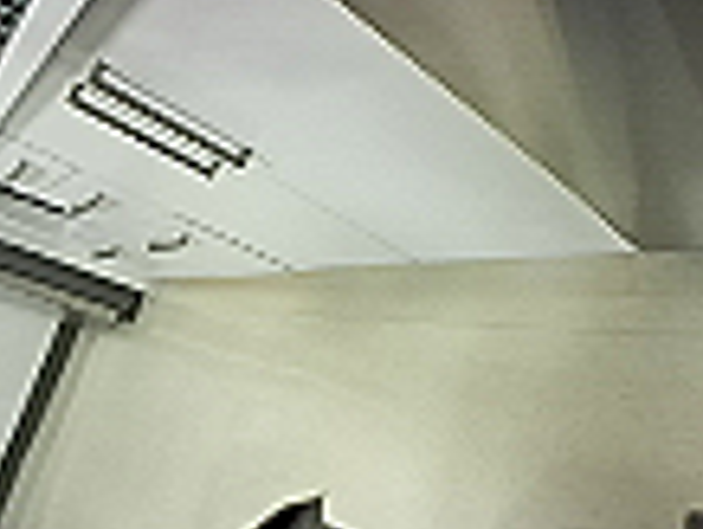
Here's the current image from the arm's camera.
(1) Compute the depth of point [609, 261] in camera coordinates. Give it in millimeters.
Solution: Around 962 mm.
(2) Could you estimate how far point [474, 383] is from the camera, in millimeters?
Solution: Around 1089 mm.
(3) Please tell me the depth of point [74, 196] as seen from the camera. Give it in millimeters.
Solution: Around 1504 mm.
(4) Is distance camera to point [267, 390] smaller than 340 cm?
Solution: Yes.
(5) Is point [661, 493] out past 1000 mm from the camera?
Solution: No.
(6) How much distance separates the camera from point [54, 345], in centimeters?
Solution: Around 317.4 cm.
